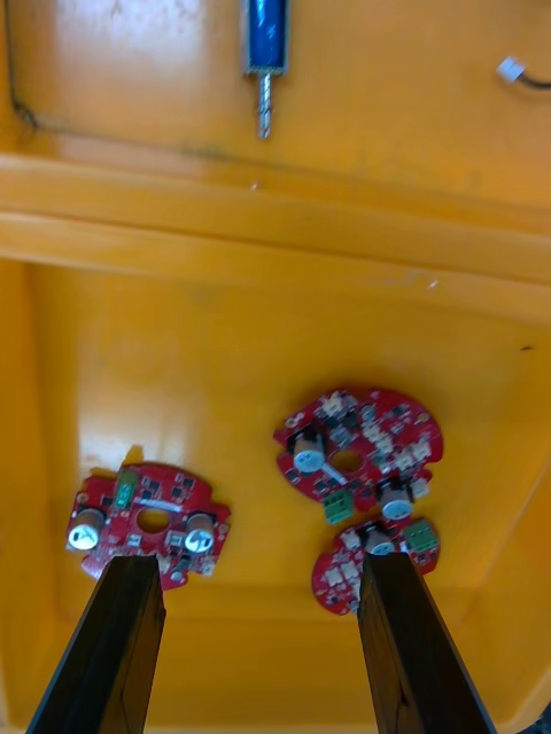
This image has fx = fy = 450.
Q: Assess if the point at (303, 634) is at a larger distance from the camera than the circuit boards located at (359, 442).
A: Yes
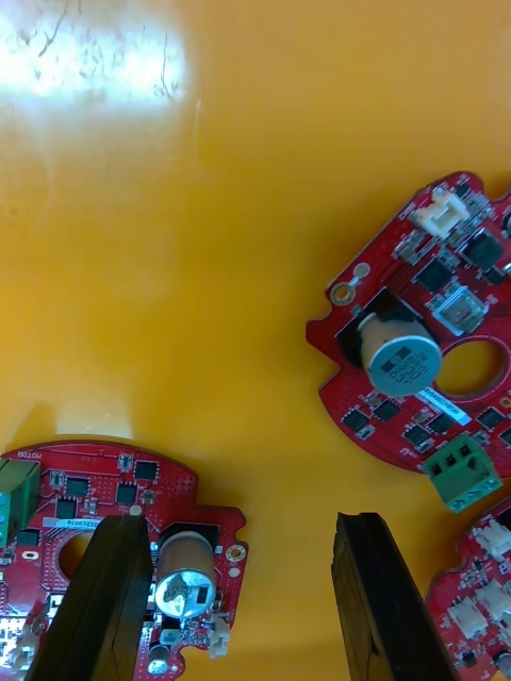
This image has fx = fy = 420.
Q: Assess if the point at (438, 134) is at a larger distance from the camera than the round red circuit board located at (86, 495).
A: No
